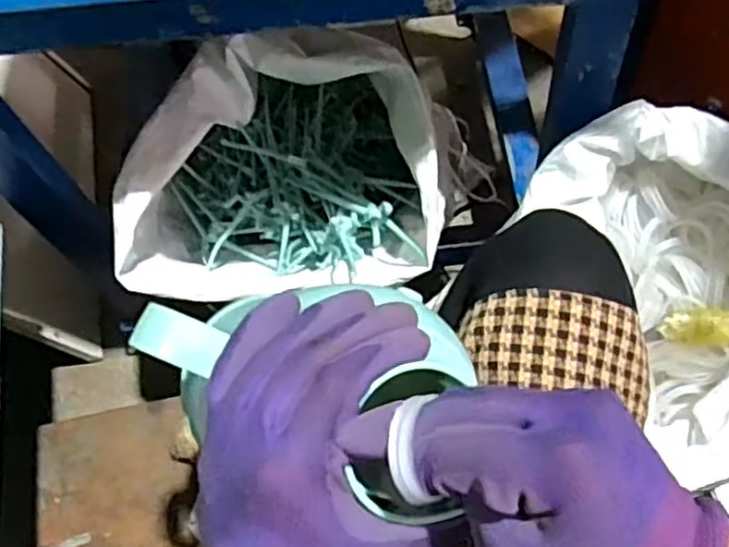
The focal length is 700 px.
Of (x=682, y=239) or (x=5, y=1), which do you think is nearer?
(x=5, y=1)

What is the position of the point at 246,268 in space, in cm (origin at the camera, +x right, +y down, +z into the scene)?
(-14.1, -0.5, 90.3)

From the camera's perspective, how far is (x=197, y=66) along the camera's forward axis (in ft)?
2.74

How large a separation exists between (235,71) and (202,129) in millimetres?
82

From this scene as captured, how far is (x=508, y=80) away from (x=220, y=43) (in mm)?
490

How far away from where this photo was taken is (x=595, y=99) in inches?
26.86

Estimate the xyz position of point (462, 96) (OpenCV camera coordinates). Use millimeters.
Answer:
(194, -337, 1338)

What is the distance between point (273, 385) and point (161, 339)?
8.7 centimetres

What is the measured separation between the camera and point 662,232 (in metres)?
0.80

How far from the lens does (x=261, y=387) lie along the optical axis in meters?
0.31

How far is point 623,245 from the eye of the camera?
0.82m

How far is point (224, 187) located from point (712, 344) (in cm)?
67.7

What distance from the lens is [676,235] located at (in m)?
0.79

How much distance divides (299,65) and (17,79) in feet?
2.06

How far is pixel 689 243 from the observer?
778 mm

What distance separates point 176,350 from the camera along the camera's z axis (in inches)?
14.28

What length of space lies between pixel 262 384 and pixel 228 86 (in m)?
0.62

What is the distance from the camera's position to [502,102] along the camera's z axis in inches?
43.66

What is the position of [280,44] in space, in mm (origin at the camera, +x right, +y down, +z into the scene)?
(-87, -250, 799)
